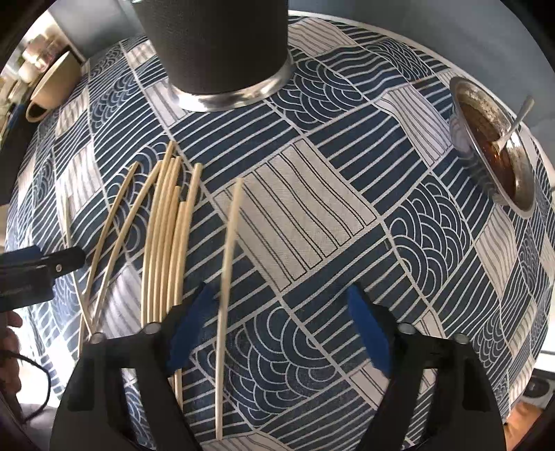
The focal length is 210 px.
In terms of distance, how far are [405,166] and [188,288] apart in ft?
0.560

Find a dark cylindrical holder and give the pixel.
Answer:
(222, 45)

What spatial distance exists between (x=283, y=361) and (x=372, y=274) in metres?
0.076

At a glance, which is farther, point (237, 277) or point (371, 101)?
point (371, 101)

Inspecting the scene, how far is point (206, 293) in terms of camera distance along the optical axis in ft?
0.350

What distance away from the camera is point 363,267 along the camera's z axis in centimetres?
12.1

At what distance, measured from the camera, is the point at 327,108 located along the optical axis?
5.49 inches

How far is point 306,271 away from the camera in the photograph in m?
0.121

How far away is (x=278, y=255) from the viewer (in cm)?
12.3

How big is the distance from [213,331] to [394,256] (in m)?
0.123

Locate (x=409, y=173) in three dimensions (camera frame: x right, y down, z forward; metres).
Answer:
(0.097, -0.042, 0.130)

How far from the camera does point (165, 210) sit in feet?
0.411

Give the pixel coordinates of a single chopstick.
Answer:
[227,263]

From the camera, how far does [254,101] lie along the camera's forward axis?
5.54 inches

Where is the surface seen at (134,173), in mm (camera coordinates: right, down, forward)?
(-109, -44, 134)

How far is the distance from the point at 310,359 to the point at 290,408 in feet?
0.138

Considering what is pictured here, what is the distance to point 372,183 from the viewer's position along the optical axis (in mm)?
129
